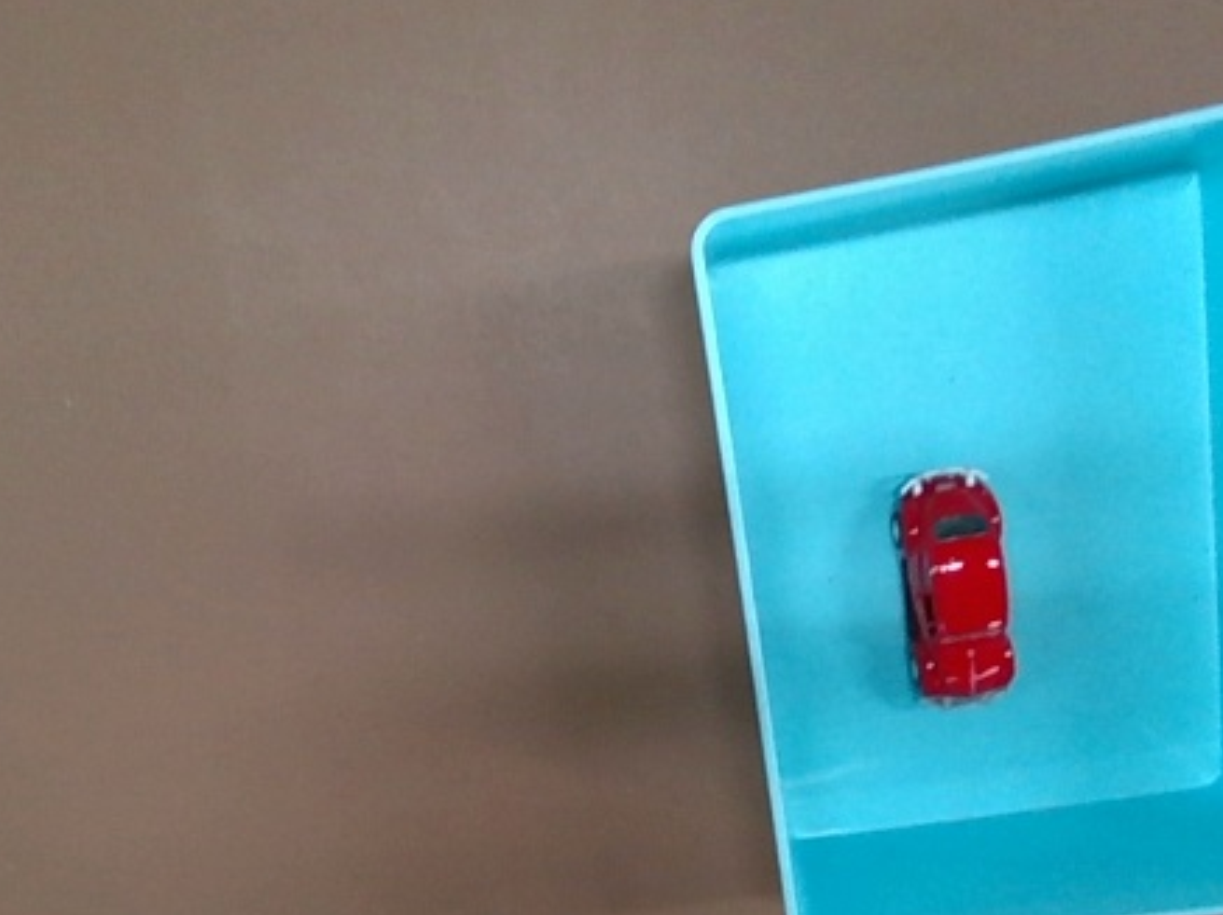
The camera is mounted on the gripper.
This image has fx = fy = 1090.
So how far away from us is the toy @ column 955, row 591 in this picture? 49.4 centimeters
